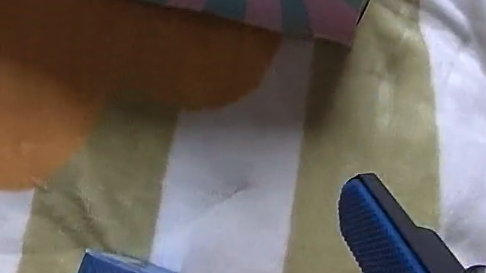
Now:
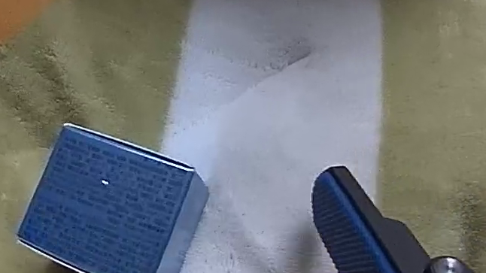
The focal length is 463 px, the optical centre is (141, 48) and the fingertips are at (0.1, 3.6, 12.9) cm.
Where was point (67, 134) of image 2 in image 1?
[88, 257]
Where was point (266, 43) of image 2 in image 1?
[220, 178]
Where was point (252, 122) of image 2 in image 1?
[208, 234]
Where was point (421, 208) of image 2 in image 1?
out of view
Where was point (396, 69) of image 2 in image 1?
[303, 200]
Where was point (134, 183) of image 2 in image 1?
out of view
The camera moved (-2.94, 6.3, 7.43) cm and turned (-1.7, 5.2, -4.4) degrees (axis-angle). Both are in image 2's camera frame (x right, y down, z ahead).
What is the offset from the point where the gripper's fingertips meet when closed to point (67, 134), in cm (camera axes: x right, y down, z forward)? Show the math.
In image 1: (88, 257)
Lens distortion: too large to triangulate
Estimated depth ~ 11.8 cm
Right of the camera = (x - centre x) * depth / focal length = (67 - 141) * 11.8 / 463 = -1.9 cm
Down from the camera = (y - centre y) * depth / focal length = (134 - 48) * 11.8 / 463 = 2.2 cm
From the fingertips = (right, down, depth) - fingertips = (-1.9, 2.2, 11.8) - (0.1, 3.6, 12.9) = (-2.0, -1.4, -1.1) cm
Between the fingers? maybe
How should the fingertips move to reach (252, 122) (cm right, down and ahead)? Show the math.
In image 1: (208, 234)
Lens distortion: noticeable, but triangulation still works here
Without the rotation = (208, 234) rotated by (1.7, -5.2, 4.4) degrees = (151, 220)
Disparity in x = 151 - 252 = -101 px
Pixels from centre = 151 - 141 = 10 px
Depth = (focal length * move right - pixels from centre * move ahead) / disparity = (463 * (-2.94) - 10 * 7.43) / (-101) = (-1361.22 - 74.3) / (-101) = -1435.52 / (-101) = 14.2 cm
Right of the camera = (x - centre x) * depth / focal length = (252 - 141) * 14.2 / 463 = 3.4 cm
Down from the camera = (y - centre y) * depth / focal length = (122 - 48) * 14.2 / 463 = 2.3 cm
From the fingertips = (right, down, depth) - fingertips = (3.4, 2.3, 14.2) - (0.1, 3.6, 12.9) = (3.3, -1.3, 1.3) cm
Between the fingers? no
